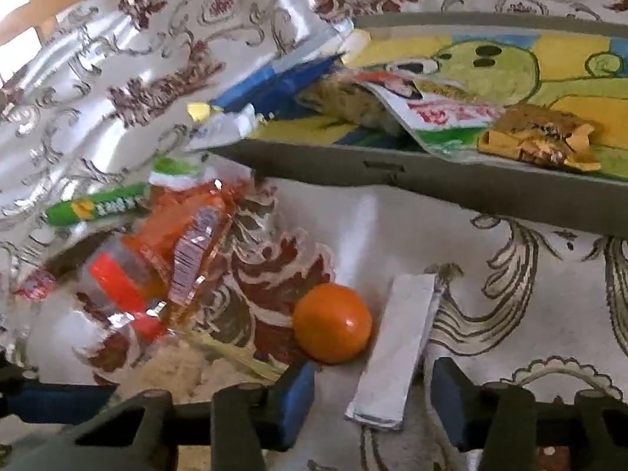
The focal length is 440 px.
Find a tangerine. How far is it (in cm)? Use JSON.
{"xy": [333, 321], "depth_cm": 17.8}
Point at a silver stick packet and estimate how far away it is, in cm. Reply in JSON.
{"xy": [397, 354], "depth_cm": 17.6}
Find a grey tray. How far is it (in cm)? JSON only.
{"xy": [544, 207], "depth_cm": 18.9}
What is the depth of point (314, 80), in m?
0.313
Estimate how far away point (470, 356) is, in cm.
17.1
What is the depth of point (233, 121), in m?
0.246
